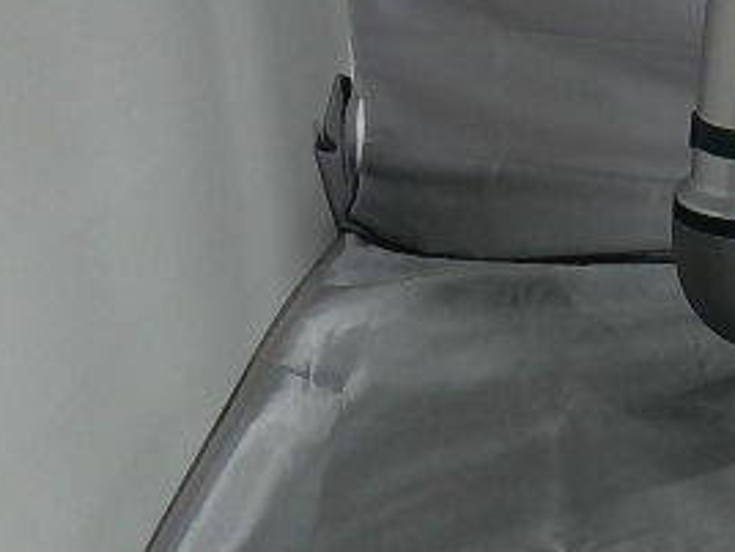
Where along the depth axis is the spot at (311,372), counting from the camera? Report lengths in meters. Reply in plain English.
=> In camera coordinates, the spot at (311,372) has a depth of 1.07 metres.
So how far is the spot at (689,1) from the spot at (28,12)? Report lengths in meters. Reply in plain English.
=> Taking depth into account, the spot at (689,1) and the spot at (28,12) are 0.80 metres apart.
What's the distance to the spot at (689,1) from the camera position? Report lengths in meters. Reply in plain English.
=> Measured from the camera, the spot at (689,1) is 1.31 metres away.
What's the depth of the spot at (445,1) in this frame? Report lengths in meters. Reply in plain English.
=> In camera coordinates, the spot at (445,1) has a depth of 1.37 metres.
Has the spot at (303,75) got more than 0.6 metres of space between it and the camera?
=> yes
